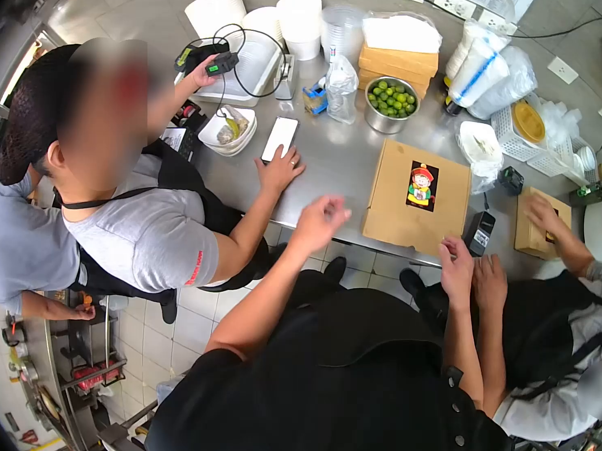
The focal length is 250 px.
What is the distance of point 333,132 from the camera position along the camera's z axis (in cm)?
80.2

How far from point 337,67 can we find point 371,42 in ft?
0.407

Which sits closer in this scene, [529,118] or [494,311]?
[494,311]

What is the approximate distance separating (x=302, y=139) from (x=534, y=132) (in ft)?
2.560

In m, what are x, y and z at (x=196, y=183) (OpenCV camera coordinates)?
(-0.239, -0.093, 0.529)

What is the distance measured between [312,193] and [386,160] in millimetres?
228

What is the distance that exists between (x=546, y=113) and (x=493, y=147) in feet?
1.014

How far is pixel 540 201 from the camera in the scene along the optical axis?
0.450 m

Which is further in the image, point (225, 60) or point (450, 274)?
point (225, 60)

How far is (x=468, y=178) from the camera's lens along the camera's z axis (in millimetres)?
574

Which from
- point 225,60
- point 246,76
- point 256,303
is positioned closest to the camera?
point 256,303

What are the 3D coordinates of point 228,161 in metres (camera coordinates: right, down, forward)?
(-0.233, -0.201, 0.759)

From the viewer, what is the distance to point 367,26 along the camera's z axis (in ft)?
1.637

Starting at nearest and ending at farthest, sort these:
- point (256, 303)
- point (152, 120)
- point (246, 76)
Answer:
point (256, 303) → point (152, 120) → point (246, 76)

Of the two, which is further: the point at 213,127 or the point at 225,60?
the point at 213,127

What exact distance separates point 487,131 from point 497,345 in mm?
653

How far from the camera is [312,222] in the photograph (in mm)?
464

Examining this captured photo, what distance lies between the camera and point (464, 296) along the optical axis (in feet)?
1.344

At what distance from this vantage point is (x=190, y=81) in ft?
1.954

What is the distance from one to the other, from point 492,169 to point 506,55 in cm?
36.5

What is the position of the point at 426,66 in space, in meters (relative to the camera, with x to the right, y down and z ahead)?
(0.326, -0.433, 0.509)

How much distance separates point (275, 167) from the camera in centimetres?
65.2

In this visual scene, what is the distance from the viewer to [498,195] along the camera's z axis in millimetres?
628
